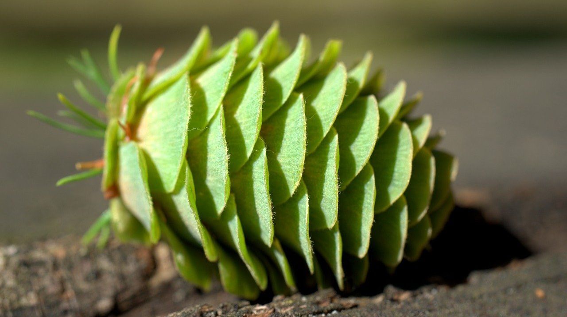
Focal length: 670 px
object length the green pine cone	4 cm
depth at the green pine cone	5 cm
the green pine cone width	2 cm
